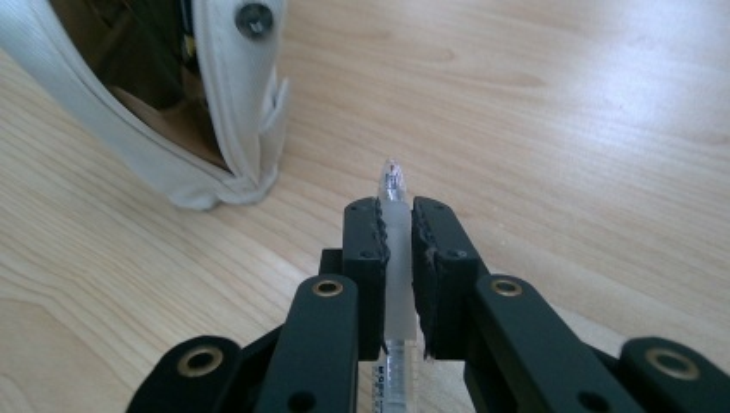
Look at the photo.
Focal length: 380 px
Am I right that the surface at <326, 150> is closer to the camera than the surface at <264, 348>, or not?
nope
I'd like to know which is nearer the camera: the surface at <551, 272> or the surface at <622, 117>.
Between the surface at <551, 272> and the surface at <622, 117>, the one closer to the camera is the surface at <551, 272>.
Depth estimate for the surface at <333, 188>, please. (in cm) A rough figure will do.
Along the camera's viewing axis, the surface at <333, 188> is 17 cm out.
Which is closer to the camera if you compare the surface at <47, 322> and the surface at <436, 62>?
Comparing the surface at <47, 322> and the surface at <436, 62>, the smaller distance from the camera belongs to the surface at <47, 322>.
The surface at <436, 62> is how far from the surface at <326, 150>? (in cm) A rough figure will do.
The real-world distance between the surface at <326, 150> and the surface at <436, 62> is approximately 8 cm.
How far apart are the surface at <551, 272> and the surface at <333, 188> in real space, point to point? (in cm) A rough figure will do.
In the real scene, the surface at <551, 272> and the surface at <333, 188> are separated by 9 cm, point to point.
